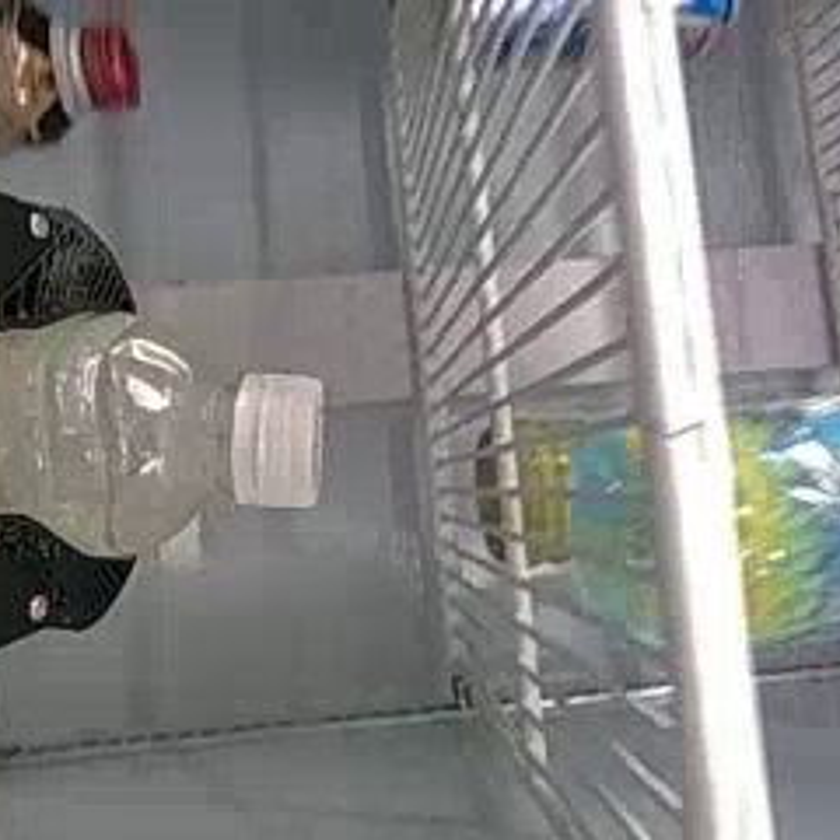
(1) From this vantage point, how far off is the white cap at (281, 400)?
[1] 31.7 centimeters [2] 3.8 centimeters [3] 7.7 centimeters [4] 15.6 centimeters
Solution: [4] 15.6 centimeters
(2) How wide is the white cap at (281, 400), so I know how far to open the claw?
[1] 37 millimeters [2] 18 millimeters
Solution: [2] 18 millimeters
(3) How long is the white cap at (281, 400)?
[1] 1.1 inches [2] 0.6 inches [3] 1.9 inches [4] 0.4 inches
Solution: [1] 1.1 inches
